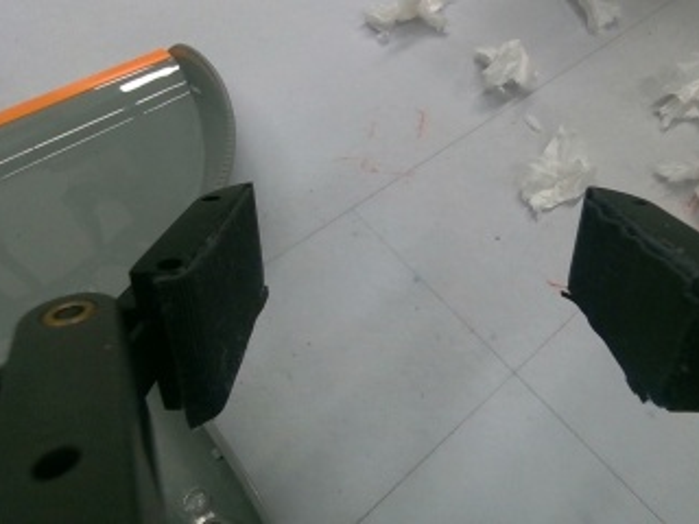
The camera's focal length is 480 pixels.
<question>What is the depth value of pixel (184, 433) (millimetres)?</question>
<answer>156</answer>
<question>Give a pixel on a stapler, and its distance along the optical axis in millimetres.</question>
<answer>Stapler not found</answer>
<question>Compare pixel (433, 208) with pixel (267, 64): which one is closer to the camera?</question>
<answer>pixel (433, 208)</answer>
